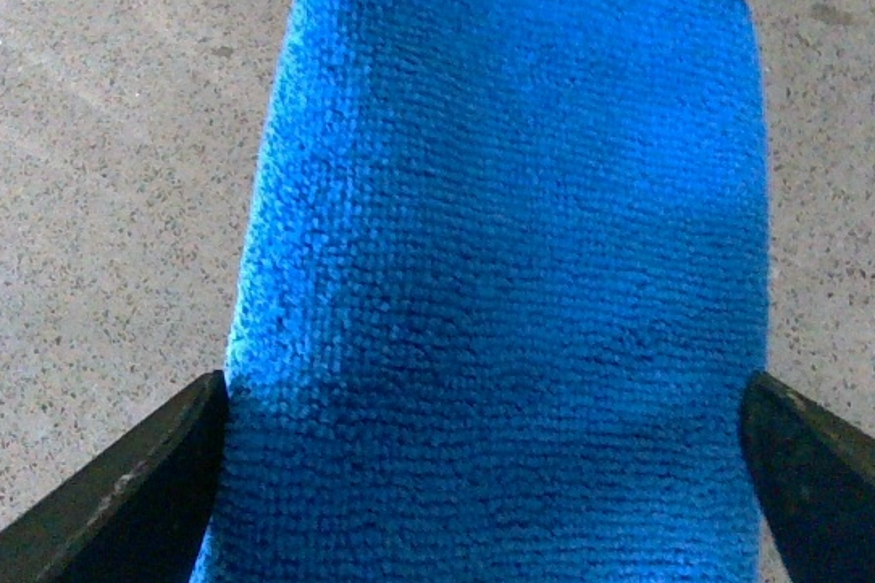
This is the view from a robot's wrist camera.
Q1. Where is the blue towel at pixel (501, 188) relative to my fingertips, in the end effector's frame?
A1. right: 0.5 centimetres / up: 2.7 centimetres / forward: 2.0 centimetres

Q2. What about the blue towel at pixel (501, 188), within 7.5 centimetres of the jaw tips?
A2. yes

